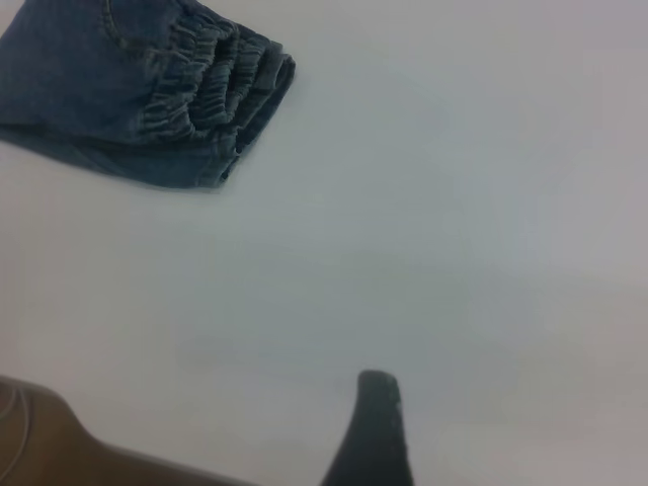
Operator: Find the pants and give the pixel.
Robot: (122,92)
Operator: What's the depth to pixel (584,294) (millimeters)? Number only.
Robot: 485
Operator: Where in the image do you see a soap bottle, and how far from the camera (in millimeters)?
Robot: not in frame
